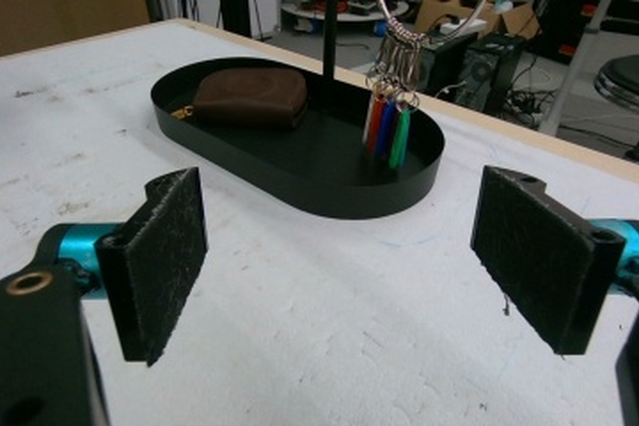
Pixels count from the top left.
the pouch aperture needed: 11 cm
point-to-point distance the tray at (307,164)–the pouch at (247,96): 10 cm
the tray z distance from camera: 33 cm
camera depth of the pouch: 37 cm
